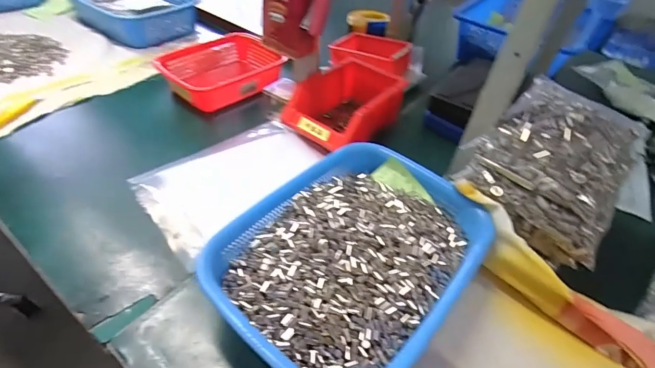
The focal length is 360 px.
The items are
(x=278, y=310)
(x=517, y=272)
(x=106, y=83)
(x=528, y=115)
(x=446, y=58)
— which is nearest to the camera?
(x=278, y=310)

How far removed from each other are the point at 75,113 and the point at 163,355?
18.26 inches

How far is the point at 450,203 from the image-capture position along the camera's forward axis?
0.442 metres

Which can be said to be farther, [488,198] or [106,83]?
[106,83]

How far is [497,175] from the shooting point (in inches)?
16.59

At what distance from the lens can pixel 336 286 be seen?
1.122ft

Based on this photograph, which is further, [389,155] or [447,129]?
[447,129]

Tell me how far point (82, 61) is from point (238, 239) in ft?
1.930

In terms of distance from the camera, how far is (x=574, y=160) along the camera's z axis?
0.395m

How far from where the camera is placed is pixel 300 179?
0.431m

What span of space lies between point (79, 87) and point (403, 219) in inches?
24.17

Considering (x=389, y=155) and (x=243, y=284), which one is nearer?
(x=243, y=284)

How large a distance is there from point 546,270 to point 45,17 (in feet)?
3.484

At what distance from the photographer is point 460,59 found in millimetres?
842

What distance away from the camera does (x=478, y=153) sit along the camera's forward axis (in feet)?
1.382

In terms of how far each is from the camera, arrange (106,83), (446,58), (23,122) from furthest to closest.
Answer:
(446,58), (106,83), (23,122)

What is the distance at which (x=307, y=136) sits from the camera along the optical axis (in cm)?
55.4

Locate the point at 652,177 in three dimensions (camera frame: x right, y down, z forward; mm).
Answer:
(538, -11, 604)

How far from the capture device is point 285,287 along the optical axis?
1.113ft

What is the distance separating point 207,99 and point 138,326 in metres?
0.390

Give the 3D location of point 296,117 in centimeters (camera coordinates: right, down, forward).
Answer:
(-4.8, -10.3, 57.0)

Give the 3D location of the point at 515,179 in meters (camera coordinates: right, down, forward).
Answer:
(0.210, -0.005, 0.407)

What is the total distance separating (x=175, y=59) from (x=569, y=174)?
2.144 ft
